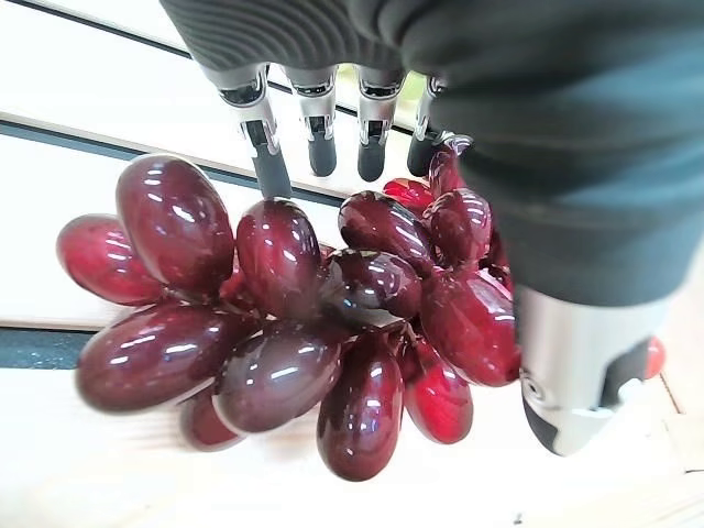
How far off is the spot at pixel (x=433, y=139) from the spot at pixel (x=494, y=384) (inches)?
4.2 in.
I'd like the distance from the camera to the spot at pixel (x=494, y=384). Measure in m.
0.103 m.
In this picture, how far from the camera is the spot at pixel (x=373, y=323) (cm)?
10.1 cm.
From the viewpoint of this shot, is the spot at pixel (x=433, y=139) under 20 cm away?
Yes.
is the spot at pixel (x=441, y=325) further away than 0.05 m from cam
Yes.
